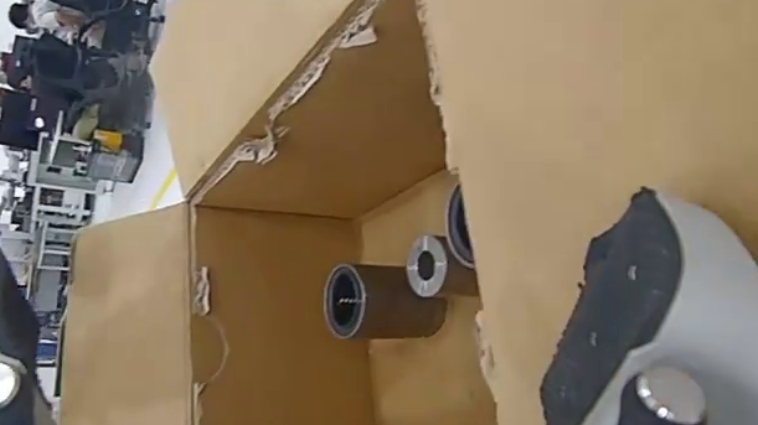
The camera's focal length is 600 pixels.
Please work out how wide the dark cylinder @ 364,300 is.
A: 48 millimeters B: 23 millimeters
A
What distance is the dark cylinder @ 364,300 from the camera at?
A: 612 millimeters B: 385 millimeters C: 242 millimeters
B
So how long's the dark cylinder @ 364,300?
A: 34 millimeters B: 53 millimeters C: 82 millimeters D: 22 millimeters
C
